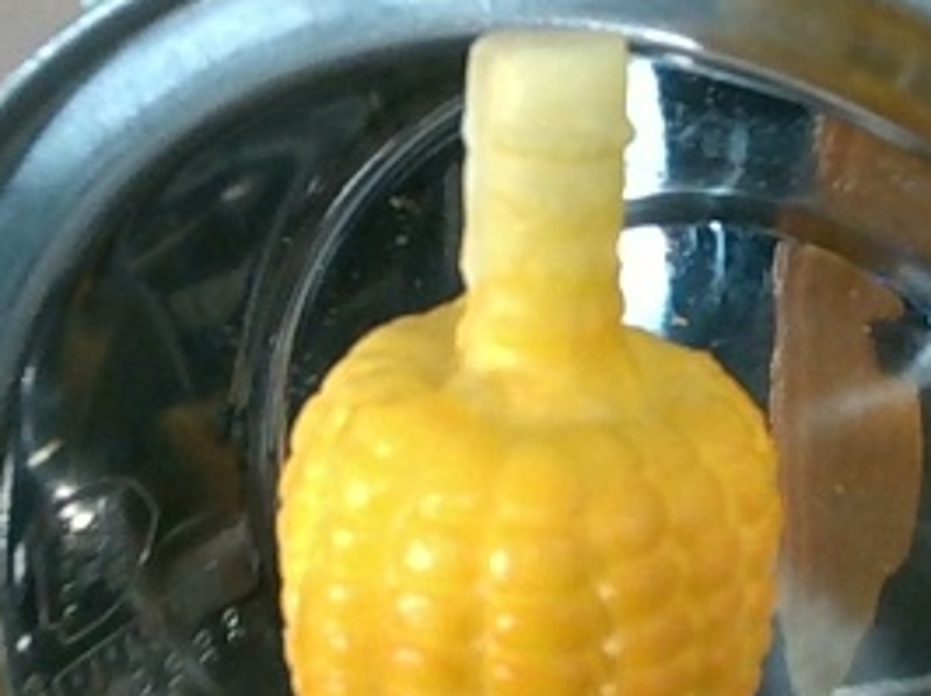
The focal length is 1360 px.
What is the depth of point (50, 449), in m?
0.21
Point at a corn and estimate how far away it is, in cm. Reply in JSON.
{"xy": [530, 564], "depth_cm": 11.1}
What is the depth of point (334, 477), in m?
0.12
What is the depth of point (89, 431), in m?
0.21
